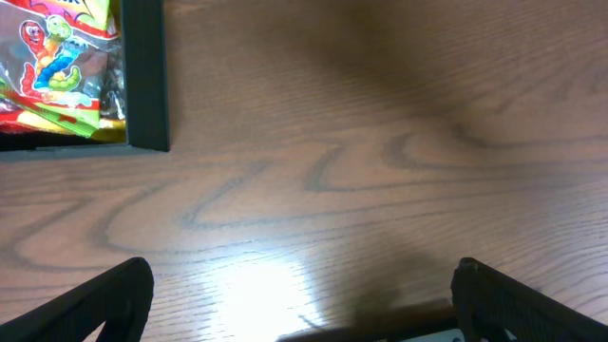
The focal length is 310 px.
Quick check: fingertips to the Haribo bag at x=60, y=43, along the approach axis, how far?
Roughly 0.193 m

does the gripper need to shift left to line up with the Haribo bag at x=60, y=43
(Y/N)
Y

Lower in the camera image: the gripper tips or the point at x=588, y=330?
The point at x=588, y=330

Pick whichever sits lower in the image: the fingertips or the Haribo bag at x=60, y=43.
The fingertips

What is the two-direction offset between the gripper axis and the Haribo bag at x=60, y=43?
Left 0.196 m, up 0.062 m

